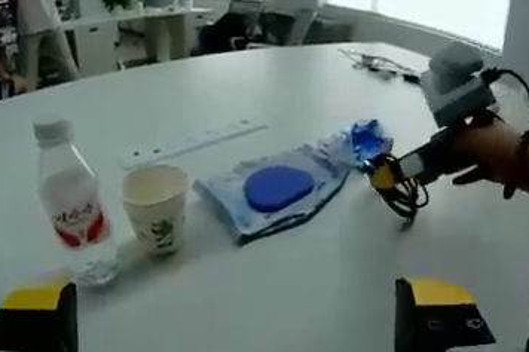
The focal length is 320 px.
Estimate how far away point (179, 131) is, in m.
0.596
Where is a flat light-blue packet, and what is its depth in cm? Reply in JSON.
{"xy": [272, 190], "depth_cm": 41.6}
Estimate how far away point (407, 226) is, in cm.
36.3
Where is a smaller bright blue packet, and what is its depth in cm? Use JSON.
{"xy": [367, 143], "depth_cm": 53.4}
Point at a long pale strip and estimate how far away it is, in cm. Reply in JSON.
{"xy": [195, 143], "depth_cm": 55.5}
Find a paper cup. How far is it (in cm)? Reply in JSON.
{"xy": [156, 207], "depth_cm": 28.7}
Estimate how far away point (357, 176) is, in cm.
46.7
